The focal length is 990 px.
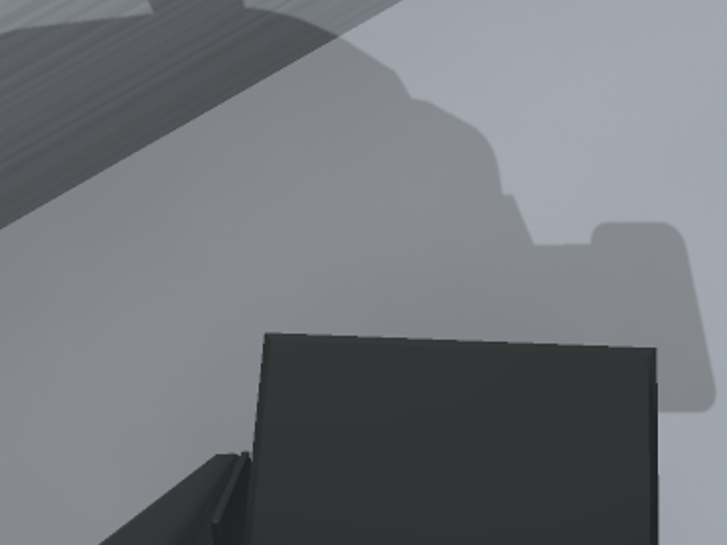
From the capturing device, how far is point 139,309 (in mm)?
193

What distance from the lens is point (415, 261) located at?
0.622ft

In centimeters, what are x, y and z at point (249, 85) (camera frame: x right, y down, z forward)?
(-2.3, -3.8, 20.5)

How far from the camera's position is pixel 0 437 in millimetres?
188

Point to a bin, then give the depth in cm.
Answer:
[441, 168], 19.5 cm

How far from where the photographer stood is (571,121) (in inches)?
7.69

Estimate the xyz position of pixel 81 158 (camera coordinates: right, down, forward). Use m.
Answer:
(-0.053, -0.022, 0.196)

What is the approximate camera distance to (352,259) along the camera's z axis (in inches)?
7.53

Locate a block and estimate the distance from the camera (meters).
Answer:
(451, 451), 0.126 meters

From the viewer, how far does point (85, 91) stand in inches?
7.06

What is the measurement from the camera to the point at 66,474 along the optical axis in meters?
0.18

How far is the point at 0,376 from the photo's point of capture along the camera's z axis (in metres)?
0.19
